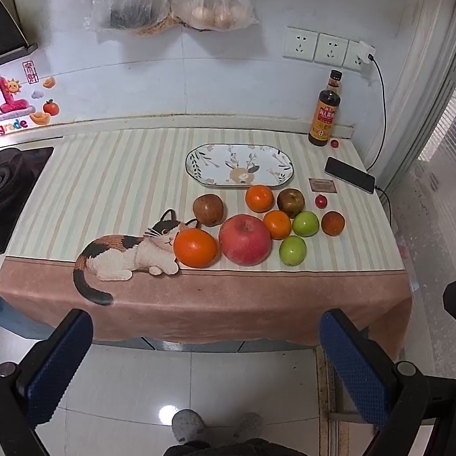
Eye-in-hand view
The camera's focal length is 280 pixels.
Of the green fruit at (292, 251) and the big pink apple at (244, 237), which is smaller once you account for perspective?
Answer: the green fruit
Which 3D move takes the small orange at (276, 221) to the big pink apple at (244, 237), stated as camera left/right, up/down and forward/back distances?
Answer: 7.5 centimetres to the left; 3.1 centimetres down; 5.4 centimetres back
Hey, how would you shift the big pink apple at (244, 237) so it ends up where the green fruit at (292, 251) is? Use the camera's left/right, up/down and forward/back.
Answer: 9.7 centimetres to the right; 2.8 centimetres down; 1.8 centimetres forward
